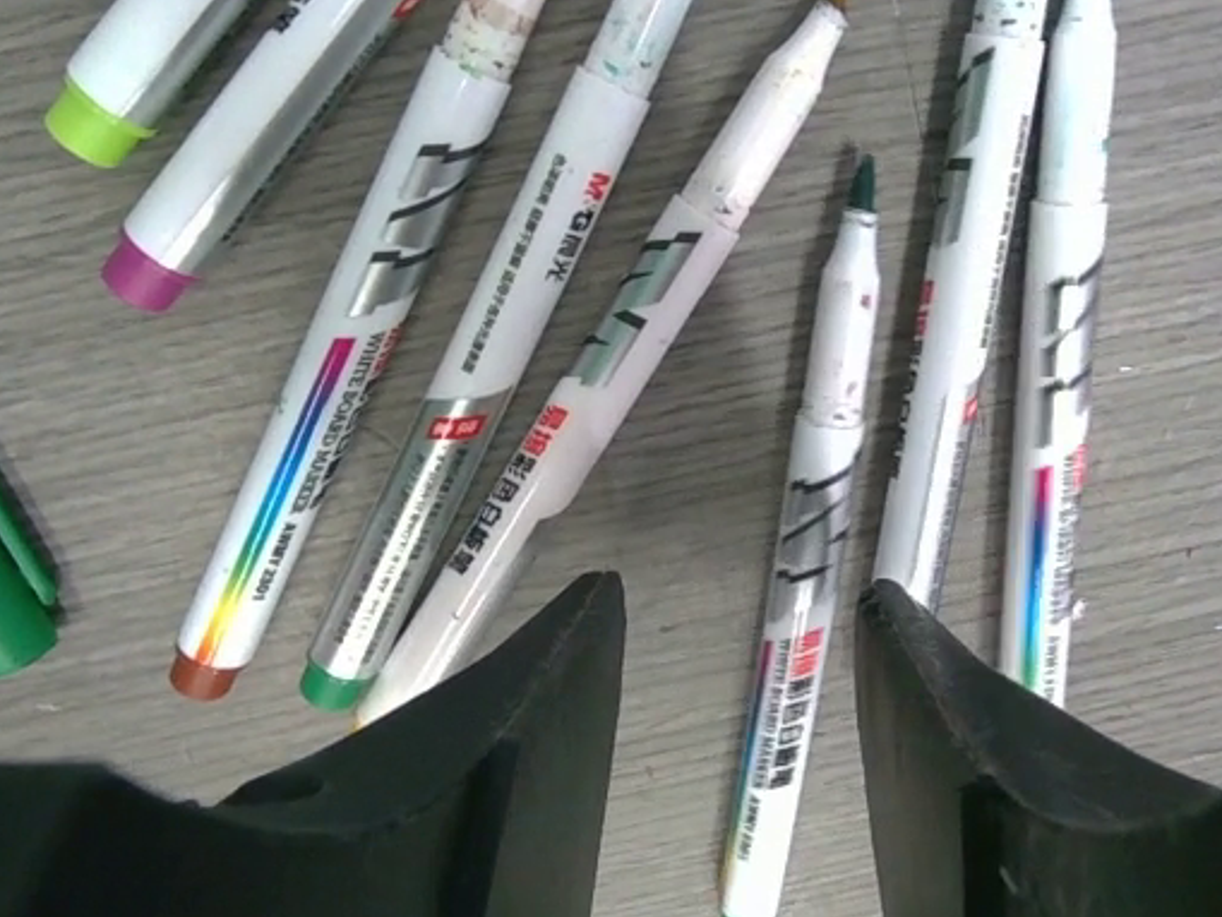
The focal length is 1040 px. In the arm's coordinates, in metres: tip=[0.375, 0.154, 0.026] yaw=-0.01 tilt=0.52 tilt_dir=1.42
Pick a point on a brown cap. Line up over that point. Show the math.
Brown cap: pixel (202, 680)
Where the gripper would land: (727, 563)
Error right in the image ≈ -0.077 m
Error up in the image ≈ -0.011 m
Image right, in the arm's axes = (cos(yaw), sin(yaw)) = (cos(-0.01), sin(-0.01)) = (1.000, -0.010)
Image up, in the arm's axes = (-sin(yaw), cos(yaw)) = (0.010, 1.000)
Move = error right × image right + error up × image up = -0.077 × (1.000, -0.010) + (-0.011) × (0.010, 1.000) = (-0.077, -0.010) m
Target = tip + move = (0.375, 0.154) + (-0.077, -0.010) = (0.298, 0.144) m
Length of the move = √((-0.077)² + (-0.010)²) = 0.078 m
Lined up before the move (within 0.02 m)? 0.078 ≥ 0.02, so no
